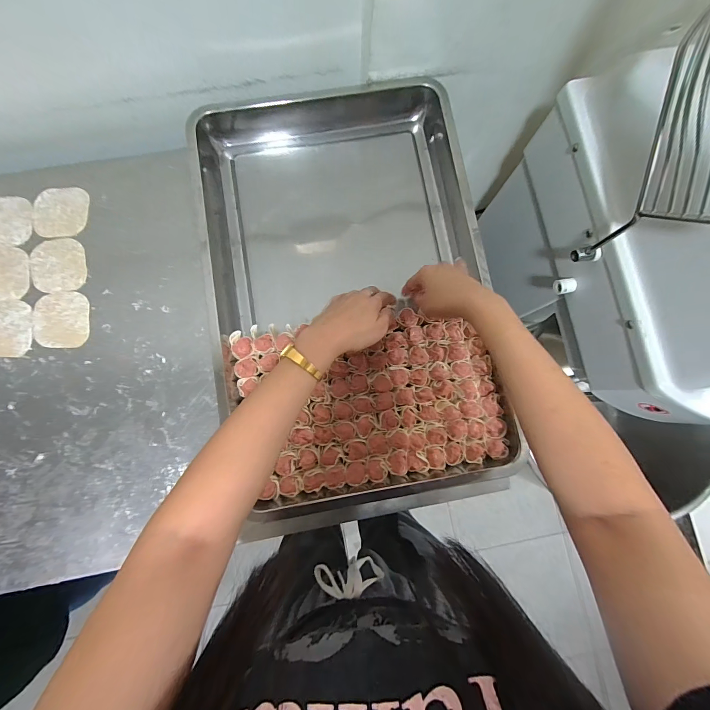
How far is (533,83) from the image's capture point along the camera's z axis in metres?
0.581

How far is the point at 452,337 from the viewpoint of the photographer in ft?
1.516

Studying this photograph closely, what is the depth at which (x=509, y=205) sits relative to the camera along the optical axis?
689 mm

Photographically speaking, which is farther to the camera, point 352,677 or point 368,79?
point 368,79

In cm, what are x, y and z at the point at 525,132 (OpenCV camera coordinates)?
(33.6, -43.9, 65.3)

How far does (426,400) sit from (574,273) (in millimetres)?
324

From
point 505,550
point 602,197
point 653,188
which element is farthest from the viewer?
point 505,550

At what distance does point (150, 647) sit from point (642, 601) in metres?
0.289

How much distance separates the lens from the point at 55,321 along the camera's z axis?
0.479 m

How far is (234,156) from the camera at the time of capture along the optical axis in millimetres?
517

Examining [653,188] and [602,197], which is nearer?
[653,188]

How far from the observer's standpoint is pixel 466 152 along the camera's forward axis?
2.284 feet

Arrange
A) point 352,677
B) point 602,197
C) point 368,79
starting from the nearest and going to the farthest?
point 352,677 < point 602,197 < point 368,79

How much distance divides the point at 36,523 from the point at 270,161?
621mm

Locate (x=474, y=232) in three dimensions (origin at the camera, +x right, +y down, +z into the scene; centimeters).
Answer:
(17.1, -17.5, 47.5)

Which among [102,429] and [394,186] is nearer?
[102,429]

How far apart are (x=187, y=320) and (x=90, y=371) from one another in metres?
0.152

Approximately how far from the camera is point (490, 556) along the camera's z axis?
45.62 inches

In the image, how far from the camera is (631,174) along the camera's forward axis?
434mm

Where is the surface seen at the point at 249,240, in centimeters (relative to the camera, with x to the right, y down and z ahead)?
(-16.3, -17.7, 51.2)

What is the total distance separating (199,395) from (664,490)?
1090 millimetres

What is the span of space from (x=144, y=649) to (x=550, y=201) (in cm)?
70.7

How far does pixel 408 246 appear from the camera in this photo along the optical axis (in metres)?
0.525
